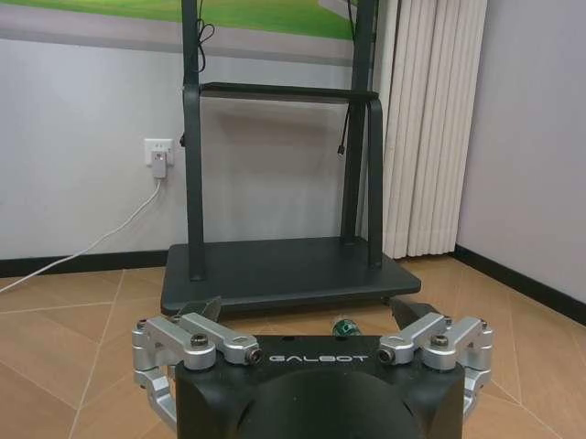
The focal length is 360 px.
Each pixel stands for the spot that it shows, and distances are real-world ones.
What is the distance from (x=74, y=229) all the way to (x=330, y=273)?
81.4cm

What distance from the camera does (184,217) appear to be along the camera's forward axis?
121.5 centimetres

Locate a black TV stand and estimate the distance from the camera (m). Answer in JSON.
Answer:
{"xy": [284, 271], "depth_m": 1.035}

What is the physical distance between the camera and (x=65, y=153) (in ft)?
3.49

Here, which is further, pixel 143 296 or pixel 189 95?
pixel 143 296

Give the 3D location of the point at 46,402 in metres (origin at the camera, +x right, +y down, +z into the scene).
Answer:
(-0.437, 0.327, 0.641)

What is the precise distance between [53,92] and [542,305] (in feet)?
5.14

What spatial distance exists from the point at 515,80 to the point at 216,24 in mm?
953

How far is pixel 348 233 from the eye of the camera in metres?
1.26

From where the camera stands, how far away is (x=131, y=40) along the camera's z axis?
1032 millimetres

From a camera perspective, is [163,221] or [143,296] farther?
[163,221]

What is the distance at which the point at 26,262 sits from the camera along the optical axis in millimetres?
1104

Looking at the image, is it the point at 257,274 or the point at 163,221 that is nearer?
the point at 257,274

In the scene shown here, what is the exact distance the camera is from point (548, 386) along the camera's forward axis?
0.74m

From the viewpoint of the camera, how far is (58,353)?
770mm

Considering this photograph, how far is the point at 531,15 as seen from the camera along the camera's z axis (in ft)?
3.50

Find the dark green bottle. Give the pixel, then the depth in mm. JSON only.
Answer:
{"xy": [345, 327], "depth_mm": 805}

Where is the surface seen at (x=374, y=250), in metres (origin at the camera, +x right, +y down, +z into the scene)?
(0.254, 0.084, 1.065)

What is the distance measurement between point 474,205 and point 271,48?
90.8 cm
